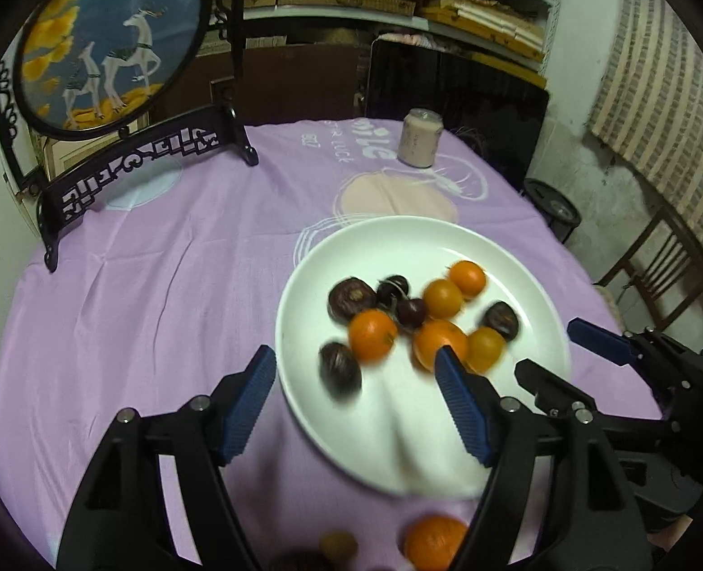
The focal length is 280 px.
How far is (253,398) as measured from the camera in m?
0.092

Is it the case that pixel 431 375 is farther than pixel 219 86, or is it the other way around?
pixel 219 86

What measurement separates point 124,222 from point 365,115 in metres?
0.975

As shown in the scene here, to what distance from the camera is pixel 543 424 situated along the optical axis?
6.6 cm

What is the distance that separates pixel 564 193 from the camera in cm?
112.4

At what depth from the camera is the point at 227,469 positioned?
0.148m

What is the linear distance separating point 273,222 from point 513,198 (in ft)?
1.238

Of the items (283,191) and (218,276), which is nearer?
(218,276)

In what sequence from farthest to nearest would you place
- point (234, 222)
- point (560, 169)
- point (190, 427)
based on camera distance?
point (560, 169) → point (234, 222) → point (190, 427)

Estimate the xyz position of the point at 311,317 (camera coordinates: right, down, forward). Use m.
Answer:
(-0.032, 0.025, 0.216)

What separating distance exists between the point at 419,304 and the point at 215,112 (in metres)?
0.415

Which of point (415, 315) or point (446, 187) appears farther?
point (446, 187)

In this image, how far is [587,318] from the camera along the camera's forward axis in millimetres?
252

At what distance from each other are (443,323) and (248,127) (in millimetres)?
523

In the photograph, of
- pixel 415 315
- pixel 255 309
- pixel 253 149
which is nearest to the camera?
pixel 415 315

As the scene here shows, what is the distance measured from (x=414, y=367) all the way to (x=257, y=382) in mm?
144

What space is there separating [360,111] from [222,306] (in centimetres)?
105.2

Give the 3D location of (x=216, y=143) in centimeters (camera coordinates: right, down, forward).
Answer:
(-23.1, -24.0, 38.7)

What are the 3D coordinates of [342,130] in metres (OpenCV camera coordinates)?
(-0.018, -0.304, 0.484)

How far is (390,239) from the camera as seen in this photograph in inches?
10.74

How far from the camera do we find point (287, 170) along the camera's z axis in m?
0.376

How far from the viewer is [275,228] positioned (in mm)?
297

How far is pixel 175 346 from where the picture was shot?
0.196 m
